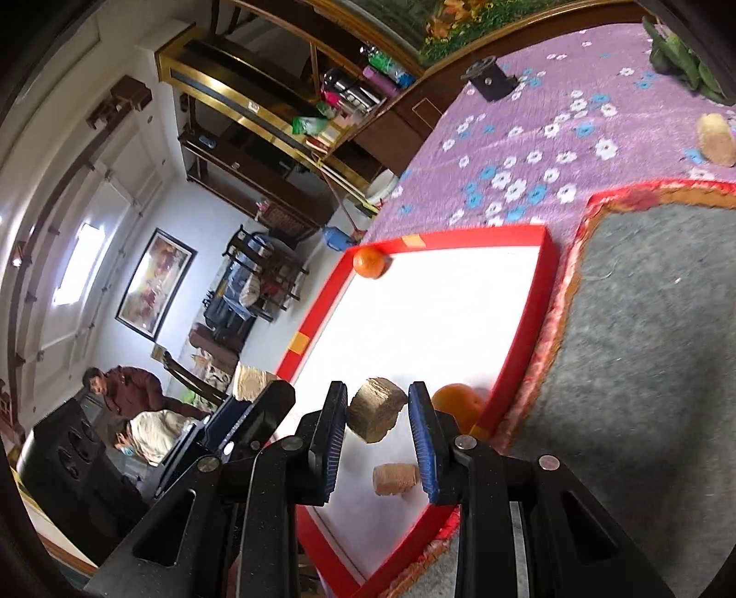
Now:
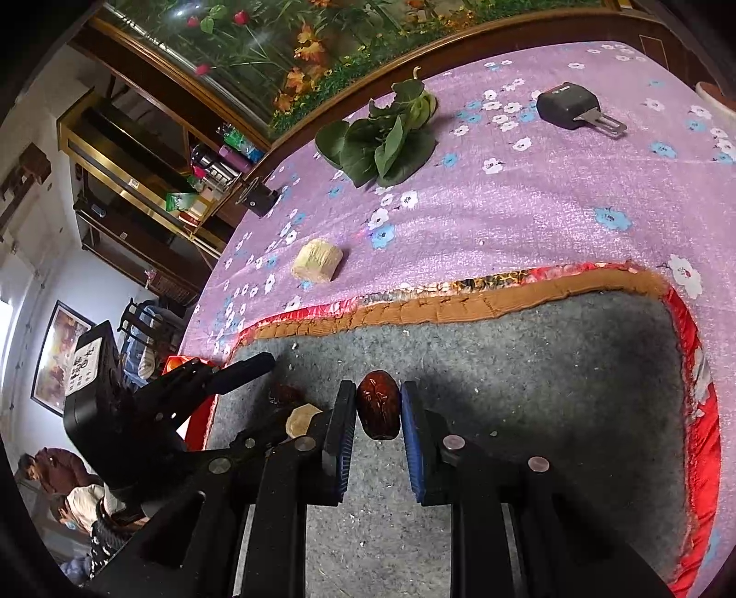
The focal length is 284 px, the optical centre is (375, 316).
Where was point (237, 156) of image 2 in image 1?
[383, 79]
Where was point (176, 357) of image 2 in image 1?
[370, 246]
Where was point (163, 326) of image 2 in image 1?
[274, 255]
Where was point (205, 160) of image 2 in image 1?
[340, 85]
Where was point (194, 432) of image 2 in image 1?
[515, 366]
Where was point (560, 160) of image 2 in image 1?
out of view
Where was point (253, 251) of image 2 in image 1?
[515, 124]
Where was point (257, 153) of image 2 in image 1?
[408, 78]
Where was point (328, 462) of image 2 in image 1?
on the gripper
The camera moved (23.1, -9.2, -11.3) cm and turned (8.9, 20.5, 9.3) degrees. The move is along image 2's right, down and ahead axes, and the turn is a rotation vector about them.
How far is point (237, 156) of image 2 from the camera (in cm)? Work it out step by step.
Match in image 1: (383, 79)
Lens distortion: too large to triangulate
Estimated depth ≈ 123.7 cm
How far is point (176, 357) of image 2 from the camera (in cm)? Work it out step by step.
Match in image 1: (370, 246)
Lens distortion: too large to triangulate
Estimated depth ≈ 40.2 cm
